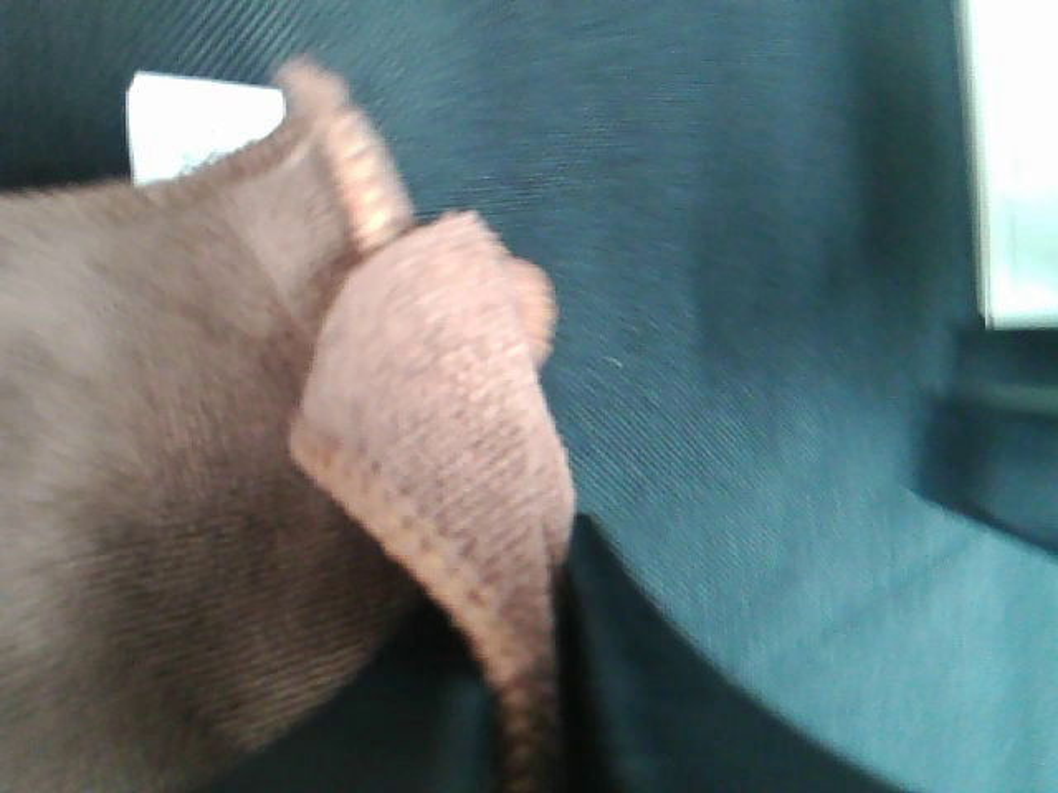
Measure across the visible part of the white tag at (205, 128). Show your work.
Real size ≈ 2.6 cm
Opposite edges: (126, 128), (275, 128)
Size in the image = 275 − 126 = 149 px
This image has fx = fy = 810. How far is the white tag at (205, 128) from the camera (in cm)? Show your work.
Distance = focal length × real size ÷ size in the image = 810 × 2.6 ÷ 149 = 14.1 cm
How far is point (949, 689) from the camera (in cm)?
34.9
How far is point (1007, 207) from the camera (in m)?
0.322
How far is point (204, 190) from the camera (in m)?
0.143
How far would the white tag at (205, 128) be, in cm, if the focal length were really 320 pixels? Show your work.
Distance = focal length × real size ÷ size in the image = 320 × 2.6 ÷ 149 = 5.6 cm
